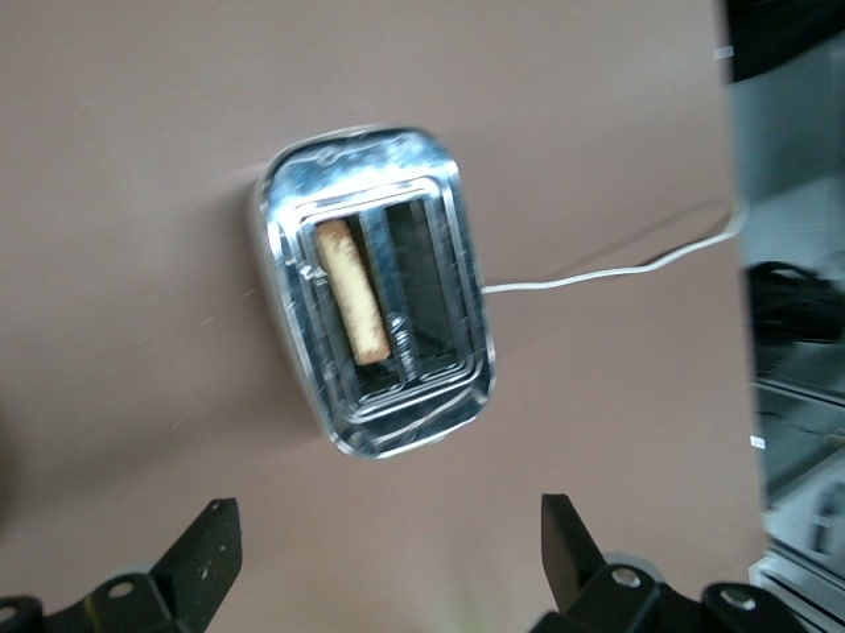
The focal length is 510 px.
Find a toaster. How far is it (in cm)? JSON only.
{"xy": [376, 309], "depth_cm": 39.0}
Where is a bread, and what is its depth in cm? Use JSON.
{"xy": [351, 289], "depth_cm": 37.6}
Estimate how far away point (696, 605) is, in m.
0.10
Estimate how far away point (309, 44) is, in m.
0.50
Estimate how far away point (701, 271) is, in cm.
72.9
